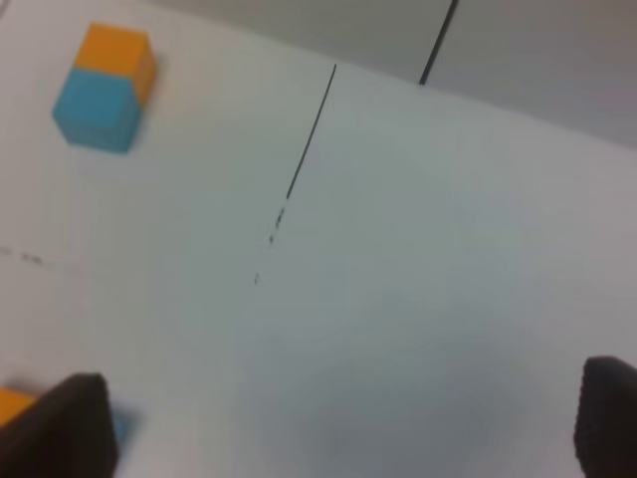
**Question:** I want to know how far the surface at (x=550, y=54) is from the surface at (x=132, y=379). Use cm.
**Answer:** 36.9 cm

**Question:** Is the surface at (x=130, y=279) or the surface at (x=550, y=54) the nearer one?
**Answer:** the surface at (x=130, y=279)

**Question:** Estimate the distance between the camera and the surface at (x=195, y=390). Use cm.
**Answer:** 36.9 cm

